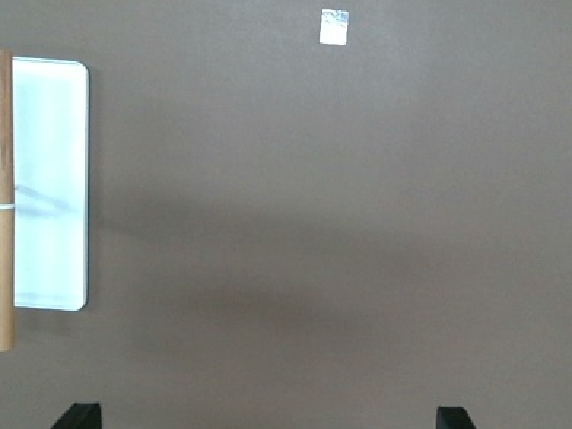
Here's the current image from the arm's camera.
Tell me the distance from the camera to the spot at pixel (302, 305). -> 56.9cm
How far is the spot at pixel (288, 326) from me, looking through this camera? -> 57.4cm
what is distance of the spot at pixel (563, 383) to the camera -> 57.8cm
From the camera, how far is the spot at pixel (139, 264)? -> 56.5cm
